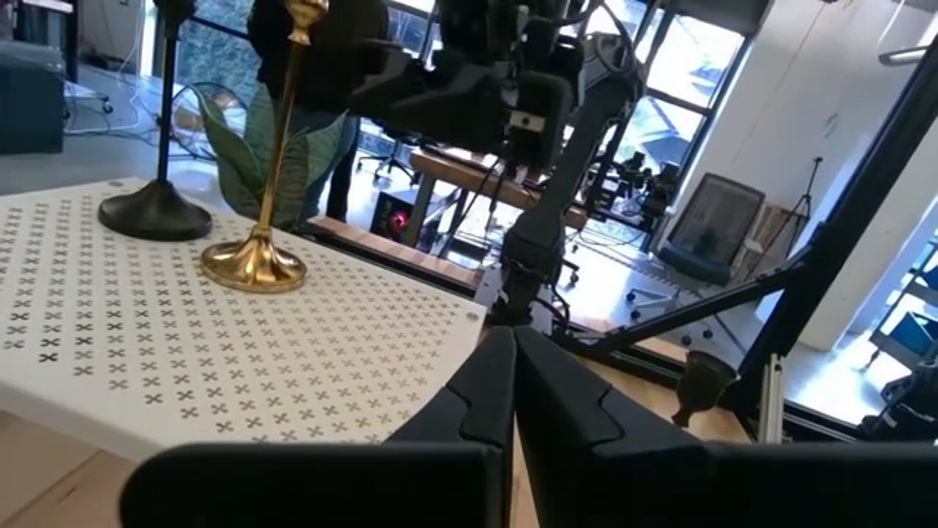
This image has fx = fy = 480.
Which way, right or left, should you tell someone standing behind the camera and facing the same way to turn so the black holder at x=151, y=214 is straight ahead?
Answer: left
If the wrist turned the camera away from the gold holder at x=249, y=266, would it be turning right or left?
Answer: right
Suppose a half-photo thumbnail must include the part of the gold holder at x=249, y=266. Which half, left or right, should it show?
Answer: left
